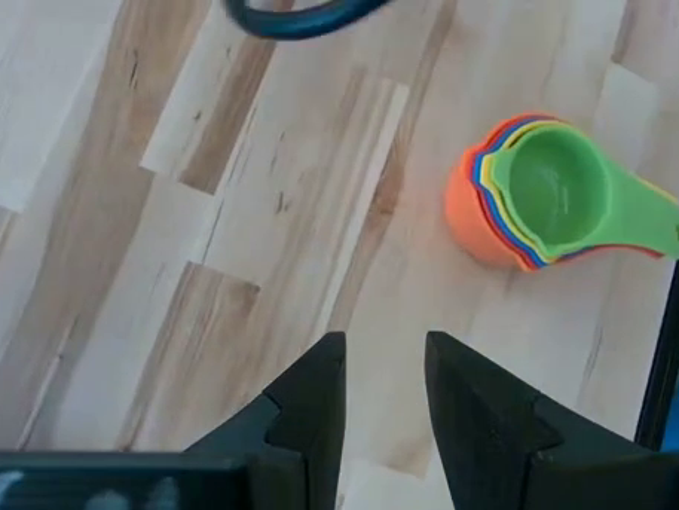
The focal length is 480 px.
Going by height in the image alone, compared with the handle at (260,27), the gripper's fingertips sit lower.
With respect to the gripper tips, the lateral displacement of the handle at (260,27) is 6.4 centimeters left.
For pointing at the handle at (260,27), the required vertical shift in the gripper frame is up.
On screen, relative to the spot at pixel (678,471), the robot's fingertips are higher.
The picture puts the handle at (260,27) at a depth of 29.1 centimeters.
